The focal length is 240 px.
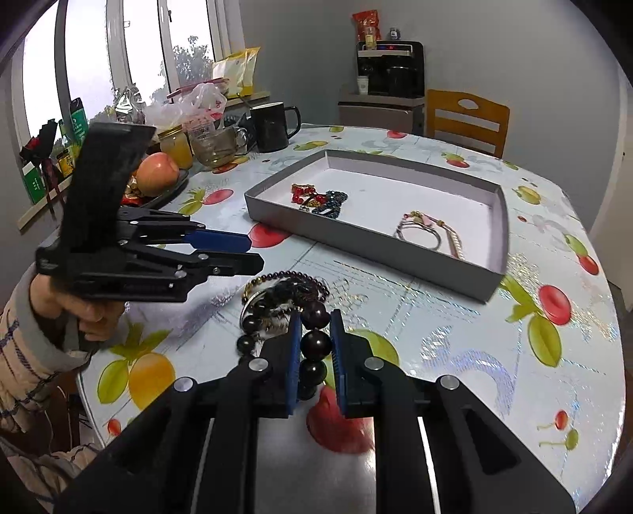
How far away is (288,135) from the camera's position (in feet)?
1.78

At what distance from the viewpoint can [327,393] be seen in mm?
140

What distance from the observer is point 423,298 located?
0.19 meters

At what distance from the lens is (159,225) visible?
0.17 m

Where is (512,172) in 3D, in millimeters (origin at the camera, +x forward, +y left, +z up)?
(379, -441, 192)

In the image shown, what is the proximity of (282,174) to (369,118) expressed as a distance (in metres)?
0.93

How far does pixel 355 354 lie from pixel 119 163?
0.17 meters

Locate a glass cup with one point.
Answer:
(216, 146)

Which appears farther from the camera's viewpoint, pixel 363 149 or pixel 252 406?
pixel 363 149

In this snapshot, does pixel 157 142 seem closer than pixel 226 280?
No

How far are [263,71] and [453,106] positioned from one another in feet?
3.14

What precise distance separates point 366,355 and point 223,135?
0.57 metres

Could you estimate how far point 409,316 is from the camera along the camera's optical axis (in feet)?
0.58

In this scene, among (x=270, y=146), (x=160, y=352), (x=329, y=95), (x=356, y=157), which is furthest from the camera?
(x=329, y=95)

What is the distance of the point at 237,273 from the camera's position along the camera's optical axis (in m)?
0.18

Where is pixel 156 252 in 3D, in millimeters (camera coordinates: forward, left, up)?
(134, 101, 5)

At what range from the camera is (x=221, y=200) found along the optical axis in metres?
0.37

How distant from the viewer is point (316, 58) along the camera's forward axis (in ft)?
3.93

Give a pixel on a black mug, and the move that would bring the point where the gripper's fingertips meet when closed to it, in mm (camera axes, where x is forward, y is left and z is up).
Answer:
(273, 127), offset (370, 92, 342)

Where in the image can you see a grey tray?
(356, 241)
